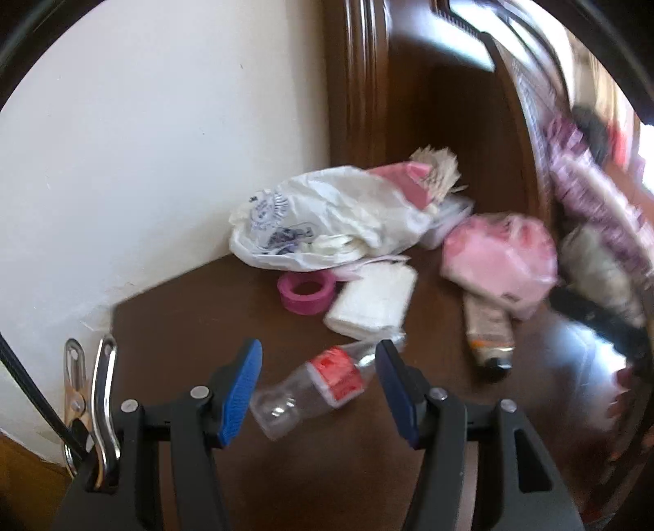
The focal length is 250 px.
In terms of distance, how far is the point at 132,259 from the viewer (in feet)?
0.716

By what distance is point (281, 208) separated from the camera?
0.612 feet

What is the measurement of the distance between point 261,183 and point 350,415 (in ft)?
0.747

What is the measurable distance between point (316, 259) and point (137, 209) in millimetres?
185

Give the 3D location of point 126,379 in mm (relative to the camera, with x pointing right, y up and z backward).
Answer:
(-162, -86, -150)

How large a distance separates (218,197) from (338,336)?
176 mm

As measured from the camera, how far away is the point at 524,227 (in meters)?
0.213

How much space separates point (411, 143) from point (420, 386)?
29.4cm

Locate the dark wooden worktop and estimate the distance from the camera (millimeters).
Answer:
[285,469], 113 millimeters

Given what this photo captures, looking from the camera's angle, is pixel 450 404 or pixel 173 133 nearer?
pixel 450 404

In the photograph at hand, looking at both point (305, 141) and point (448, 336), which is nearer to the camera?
point (448, 336)

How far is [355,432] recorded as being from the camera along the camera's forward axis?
12.8 cm

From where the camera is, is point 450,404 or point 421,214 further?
point 421,214

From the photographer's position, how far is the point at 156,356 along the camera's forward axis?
169mm

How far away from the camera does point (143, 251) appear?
0.220 meters

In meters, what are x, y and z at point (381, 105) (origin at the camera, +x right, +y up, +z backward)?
(0.067, 0.184, -0.218)

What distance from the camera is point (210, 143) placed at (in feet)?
0.628

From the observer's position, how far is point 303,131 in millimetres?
234
